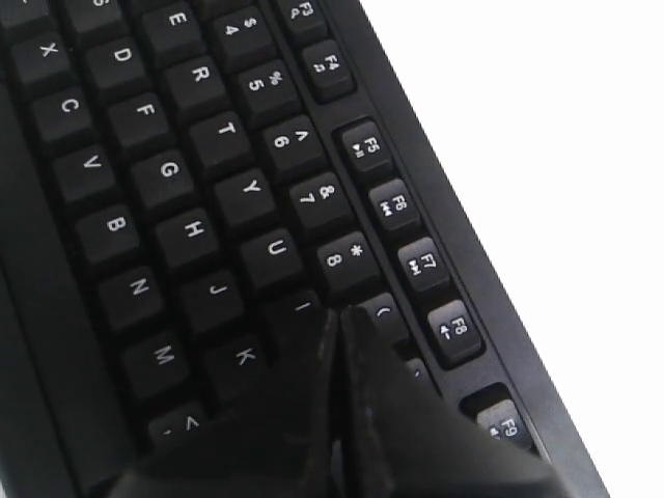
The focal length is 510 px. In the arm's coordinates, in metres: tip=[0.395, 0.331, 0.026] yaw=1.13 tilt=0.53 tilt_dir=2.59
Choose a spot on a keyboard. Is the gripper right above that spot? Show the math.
Keyboard: at (222, 173)
Going straight down, the gripper lands at: (331, 364)
Gap right in the picture ≈ -0.032 m
Gap up in the picture ≈ 0.052 m
Picture right, in the arm's axes = (cos(yaw), sin(yaw)) = (cos(1.13), sin(1.13)) = (0.427, 0.904)
Picture up, in the arm's axes = (-sin(yaw), cos(yaw)) = (-0.904, 0.427)
Move = gap right × picture right + gap up × picture up = -0.032 × (0.427, 0.904) + 0.052 × (-0.904, 0.427) = (-0.061, -0.007) m
Goal = tip + move = (0.395, 0.331) + (-0.061, -0.007) = (0.334, 0.324) m
Distance to move = √((-0.061)² + (-0.007)²) = 0.061 m
Lined up (within 0.02 m)? 0.061 ≥ 0.02, so no
